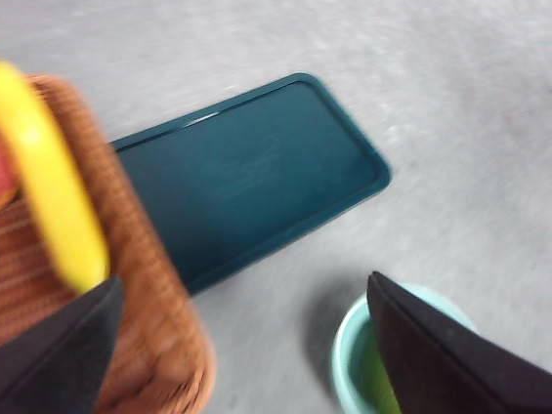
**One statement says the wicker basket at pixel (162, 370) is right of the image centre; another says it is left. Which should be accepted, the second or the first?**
the second

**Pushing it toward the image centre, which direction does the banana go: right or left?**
right

